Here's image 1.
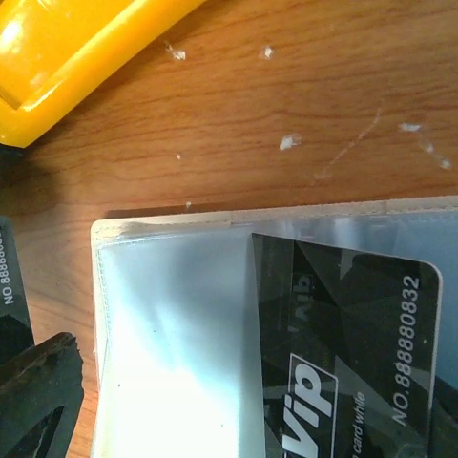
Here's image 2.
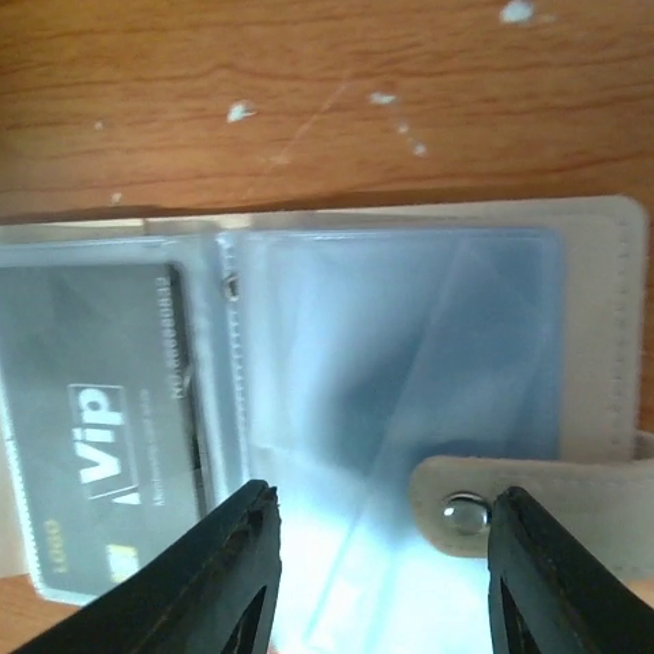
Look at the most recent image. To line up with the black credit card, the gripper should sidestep left.
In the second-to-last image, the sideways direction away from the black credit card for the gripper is left.
